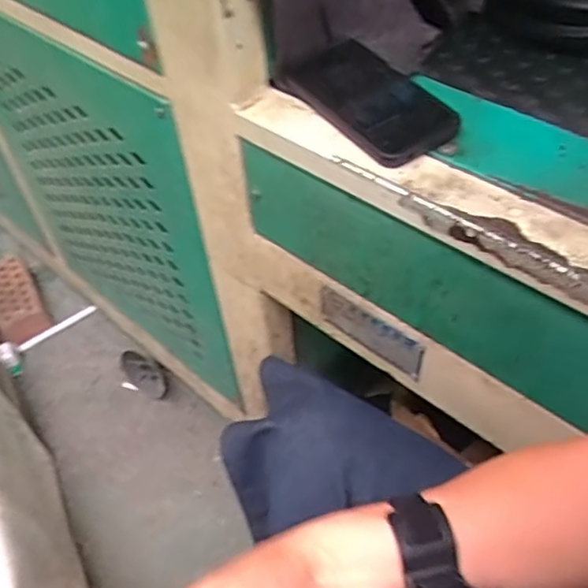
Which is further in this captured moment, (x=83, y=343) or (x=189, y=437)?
(x=83, y=343)

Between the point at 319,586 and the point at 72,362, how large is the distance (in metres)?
1.234

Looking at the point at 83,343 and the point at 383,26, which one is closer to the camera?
the point at 383,26

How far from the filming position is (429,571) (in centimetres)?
35.9

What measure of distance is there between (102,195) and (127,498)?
0.677 metres

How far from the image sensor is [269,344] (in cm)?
83.9

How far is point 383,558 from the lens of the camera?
368 mm

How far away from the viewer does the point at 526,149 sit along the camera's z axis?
476 millimetres

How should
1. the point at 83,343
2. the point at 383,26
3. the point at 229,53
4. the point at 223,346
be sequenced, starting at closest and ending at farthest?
the point at 229,53
the point at 383,26
the point at 223,346
the point at 83,343

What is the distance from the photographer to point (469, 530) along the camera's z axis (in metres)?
0.361

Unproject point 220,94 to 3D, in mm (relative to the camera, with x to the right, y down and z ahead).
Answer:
(-65, -177, 529)

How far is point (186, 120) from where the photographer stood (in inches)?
23.50

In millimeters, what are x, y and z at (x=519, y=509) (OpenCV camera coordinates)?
(136, 130, 361)

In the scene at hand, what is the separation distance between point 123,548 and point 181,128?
921 millimetres

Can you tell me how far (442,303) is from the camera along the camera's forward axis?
51.4 cm

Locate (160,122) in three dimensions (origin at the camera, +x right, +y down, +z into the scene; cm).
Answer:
(-14.1, -18.1, 63.3)

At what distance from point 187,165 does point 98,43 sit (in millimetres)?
148

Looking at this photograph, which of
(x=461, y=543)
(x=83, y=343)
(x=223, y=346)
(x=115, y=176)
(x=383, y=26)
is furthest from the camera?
(x=83, y=343)

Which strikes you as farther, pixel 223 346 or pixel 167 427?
pixel 167 427

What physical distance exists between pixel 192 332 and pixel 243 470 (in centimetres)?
45.9

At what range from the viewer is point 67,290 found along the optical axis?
1.503 m

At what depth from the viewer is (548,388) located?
49.0 cm

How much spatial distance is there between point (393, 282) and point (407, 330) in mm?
60
